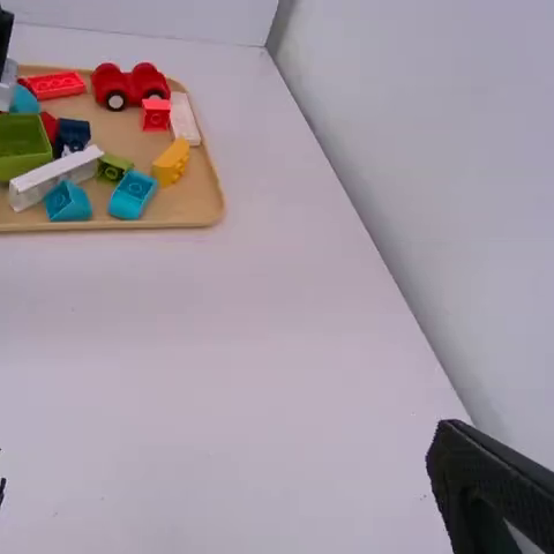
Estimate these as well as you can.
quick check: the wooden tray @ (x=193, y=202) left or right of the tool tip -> left
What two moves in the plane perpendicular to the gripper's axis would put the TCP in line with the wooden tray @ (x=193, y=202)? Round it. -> left 3 centimeters, down 7 centimeters
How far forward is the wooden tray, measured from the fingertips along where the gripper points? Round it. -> 42 centimeters
